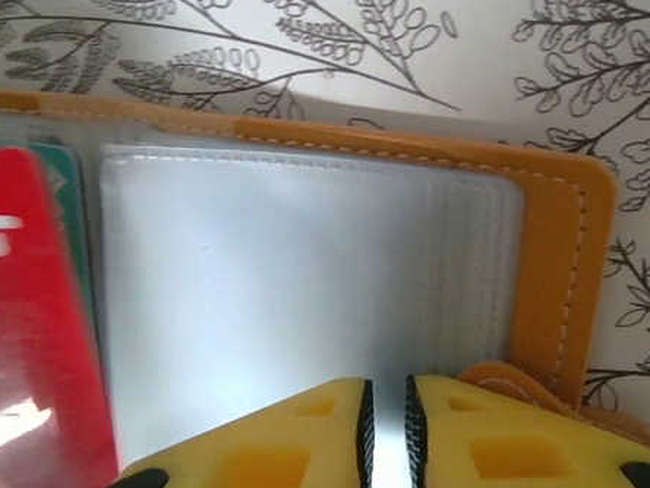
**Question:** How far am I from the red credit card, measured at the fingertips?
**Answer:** 6.3 cm

